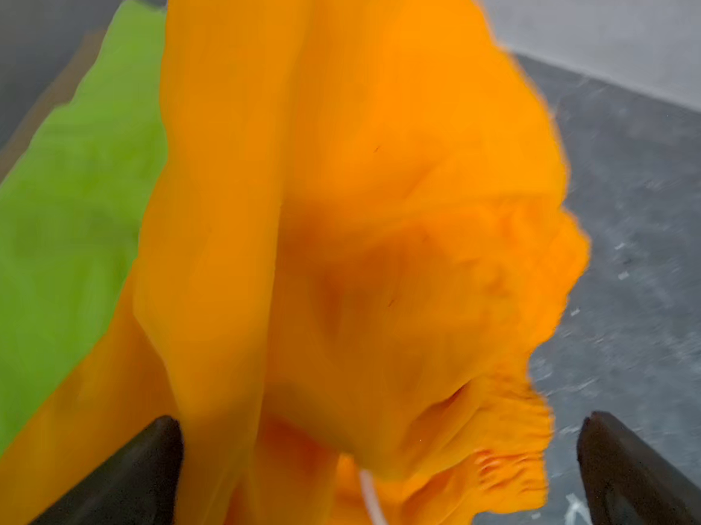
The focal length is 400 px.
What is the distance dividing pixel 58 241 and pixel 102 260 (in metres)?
0.022

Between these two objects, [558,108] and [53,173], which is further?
[558,108]

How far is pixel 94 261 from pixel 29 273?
0.083ft

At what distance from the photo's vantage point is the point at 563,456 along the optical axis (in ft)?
0.838

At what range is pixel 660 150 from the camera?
0.370 m

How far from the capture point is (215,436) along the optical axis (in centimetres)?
9.1

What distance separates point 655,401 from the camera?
274 mm

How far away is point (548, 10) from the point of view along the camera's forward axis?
37.3cm

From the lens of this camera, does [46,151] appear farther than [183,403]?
Yes

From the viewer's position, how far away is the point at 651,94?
0.401 m

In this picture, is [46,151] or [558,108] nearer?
[46,151]

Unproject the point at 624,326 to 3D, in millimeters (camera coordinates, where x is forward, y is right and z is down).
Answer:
(293, 206, 44)

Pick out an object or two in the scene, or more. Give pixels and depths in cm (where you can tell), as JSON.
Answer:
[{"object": "lime green shorts", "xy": [11, 278], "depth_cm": 19.2}, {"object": "orange shorts", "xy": [354, 153]}]

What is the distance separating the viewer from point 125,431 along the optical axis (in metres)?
0.110

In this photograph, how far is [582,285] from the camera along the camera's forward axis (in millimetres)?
303

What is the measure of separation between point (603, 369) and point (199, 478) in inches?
11.10

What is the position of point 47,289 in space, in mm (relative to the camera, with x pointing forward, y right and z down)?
(192, -132, 10)

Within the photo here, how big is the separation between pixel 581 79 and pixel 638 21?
0.221 ft
